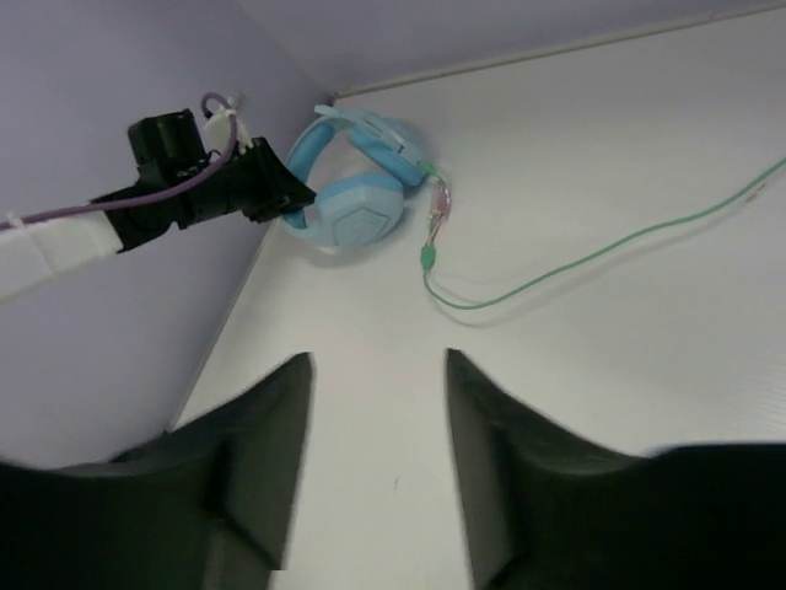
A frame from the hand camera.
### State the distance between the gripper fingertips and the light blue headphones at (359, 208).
423mm

